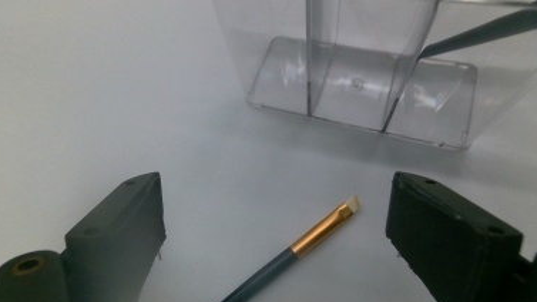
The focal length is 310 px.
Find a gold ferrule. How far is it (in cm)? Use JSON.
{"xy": [338, 217], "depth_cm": 14.9}
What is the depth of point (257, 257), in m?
0.15
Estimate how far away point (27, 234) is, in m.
0.18
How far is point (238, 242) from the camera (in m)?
0.16
